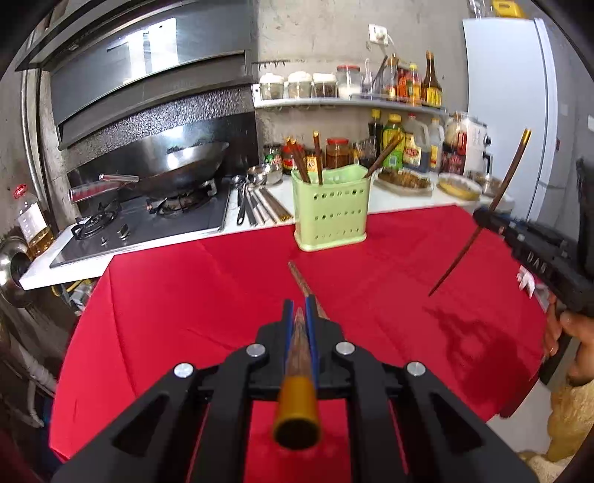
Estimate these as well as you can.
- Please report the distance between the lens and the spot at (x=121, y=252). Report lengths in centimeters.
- ~46.7 centimeters
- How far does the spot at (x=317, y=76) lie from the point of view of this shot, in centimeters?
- ~61.1 centimeters
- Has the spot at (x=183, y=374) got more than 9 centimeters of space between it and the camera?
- nope
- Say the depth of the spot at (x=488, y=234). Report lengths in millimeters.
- ~440 millimeters
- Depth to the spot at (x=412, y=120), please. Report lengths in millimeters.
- ~771 millimeters
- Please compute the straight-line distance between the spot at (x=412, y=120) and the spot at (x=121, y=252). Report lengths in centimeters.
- ~114.0 centimeters
